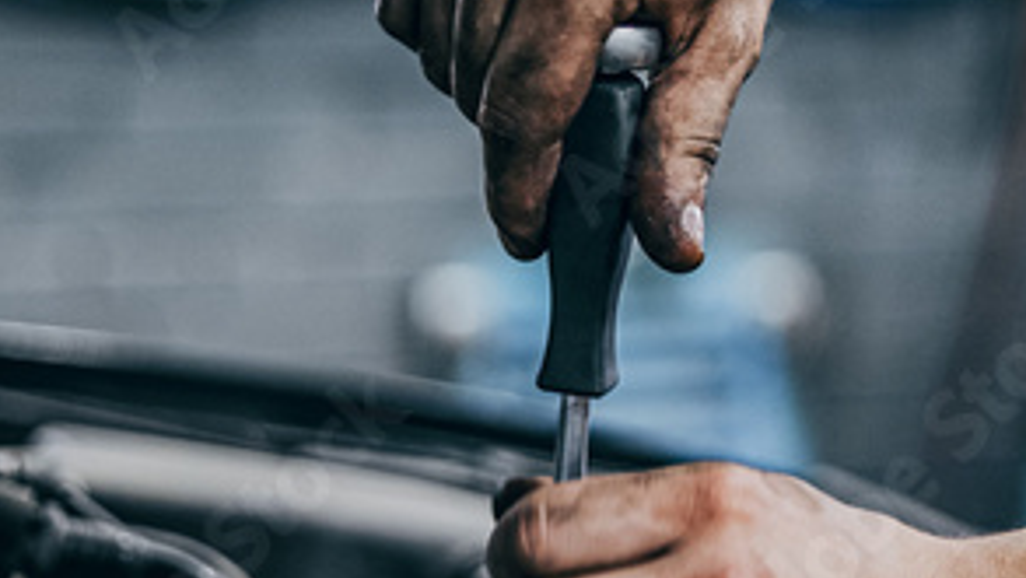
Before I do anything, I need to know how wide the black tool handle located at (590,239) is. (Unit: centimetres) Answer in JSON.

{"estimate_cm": 1.9}

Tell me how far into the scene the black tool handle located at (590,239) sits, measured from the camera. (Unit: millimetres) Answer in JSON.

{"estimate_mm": 695}

